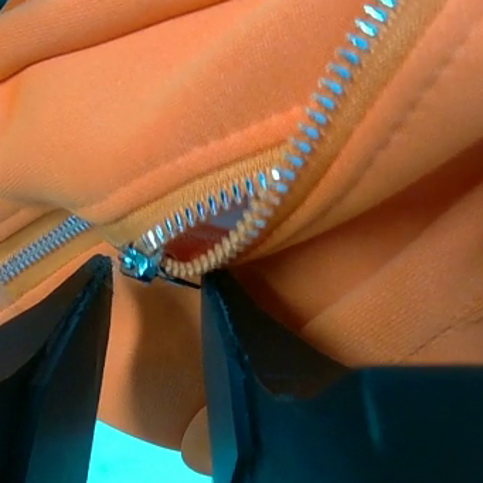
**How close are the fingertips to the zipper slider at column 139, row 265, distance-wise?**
~2.4 centimeters

